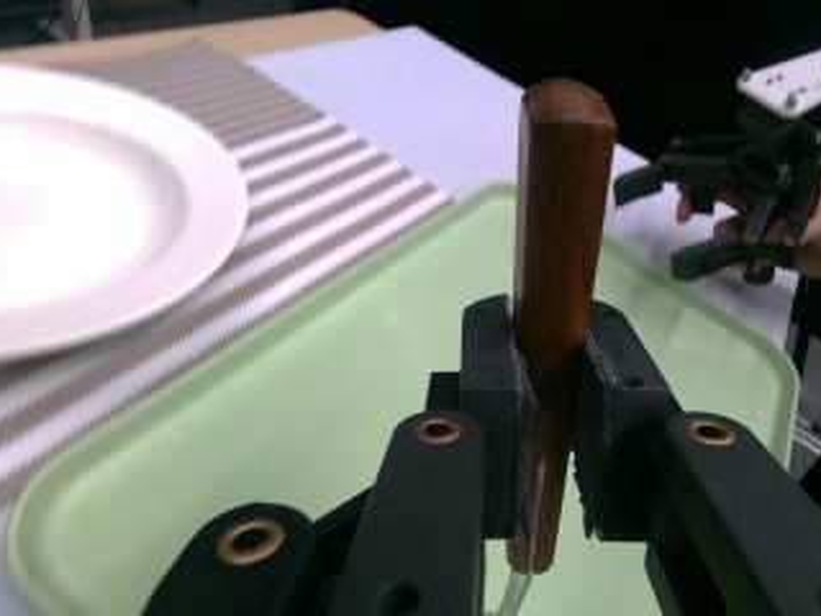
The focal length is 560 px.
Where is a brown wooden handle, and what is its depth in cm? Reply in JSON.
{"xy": [568, 121], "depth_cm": 7.0}
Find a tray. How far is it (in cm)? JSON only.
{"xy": [268, 429], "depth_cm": 24.8}
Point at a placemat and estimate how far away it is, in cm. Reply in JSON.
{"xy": [337, 198], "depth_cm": 38.3}
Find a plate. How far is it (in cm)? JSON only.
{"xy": [98, 193], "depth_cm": 30.5}
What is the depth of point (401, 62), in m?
0.577
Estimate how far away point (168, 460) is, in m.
0.225
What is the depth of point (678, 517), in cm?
7.0
